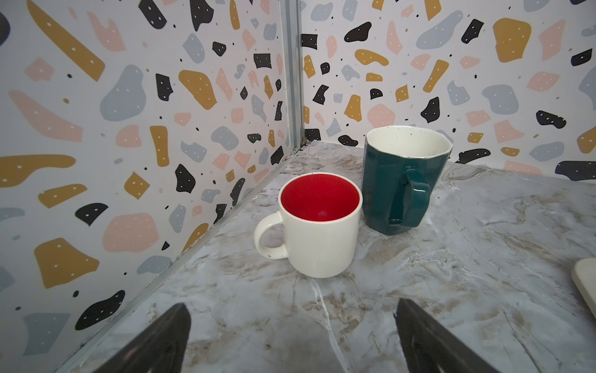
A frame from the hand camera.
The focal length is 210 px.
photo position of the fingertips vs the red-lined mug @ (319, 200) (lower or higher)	lower
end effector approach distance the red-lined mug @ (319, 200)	6.3 inches
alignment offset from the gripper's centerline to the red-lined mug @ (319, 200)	right: 1.2 inches and down: 1.3 inches
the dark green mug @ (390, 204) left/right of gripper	right
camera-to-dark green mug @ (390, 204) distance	9.1 inches
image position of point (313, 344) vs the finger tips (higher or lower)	lower
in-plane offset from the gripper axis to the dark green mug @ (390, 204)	right: 4.2 inches and down: 1.0 inches
